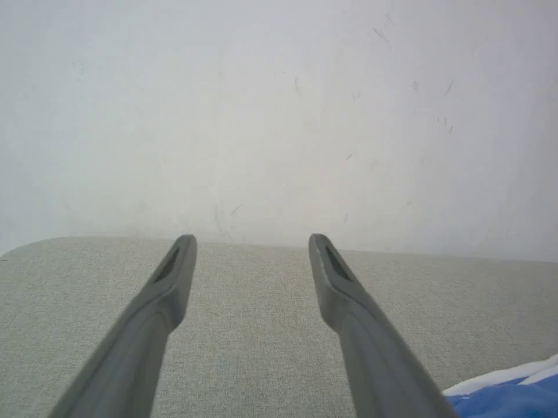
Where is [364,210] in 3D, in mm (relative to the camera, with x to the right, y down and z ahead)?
(176, 3, 601)

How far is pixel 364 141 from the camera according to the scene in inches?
21.08

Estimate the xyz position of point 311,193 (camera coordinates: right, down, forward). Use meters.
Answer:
(0.062, -0.030, 0.569)

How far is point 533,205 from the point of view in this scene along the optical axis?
646mm

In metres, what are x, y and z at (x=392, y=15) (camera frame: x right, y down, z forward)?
(0.174, -0.299, 0.452)

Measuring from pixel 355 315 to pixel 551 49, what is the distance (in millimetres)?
696

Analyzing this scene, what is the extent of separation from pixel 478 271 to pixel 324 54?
42.2 cm

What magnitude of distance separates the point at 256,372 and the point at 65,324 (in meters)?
0.191

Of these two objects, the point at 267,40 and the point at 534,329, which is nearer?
the point at 534,329

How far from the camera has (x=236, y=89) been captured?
0.471 meters

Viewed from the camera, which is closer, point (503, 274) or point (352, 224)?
point (503, 274)

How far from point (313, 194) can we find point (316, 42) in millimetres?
259

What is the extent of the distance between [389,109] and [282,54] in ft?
0.682

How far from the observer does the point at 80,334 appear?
0.815 feet

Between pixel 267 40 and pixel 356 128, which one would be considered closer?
pixel 267 40

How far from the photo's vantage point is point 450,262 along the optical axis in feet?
1.560

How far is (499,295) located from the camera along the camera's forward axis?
15.47 inches

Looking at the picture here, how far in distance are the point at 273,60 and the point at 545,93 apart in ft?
1.663

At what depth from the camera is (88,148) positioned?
1.581 feet

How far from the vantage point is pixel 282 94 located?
1.585ft

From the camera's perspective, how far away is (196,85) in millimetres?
461

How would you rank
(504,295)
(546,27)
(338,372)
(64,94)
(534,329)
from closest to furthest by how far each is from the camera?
(338,372) < (534,329) < (504,295) < (64,94) < (546,27)

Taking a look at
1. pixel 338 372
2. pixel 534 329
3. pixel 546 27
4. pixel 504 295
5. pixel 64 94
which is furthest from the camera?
pixel 546 27
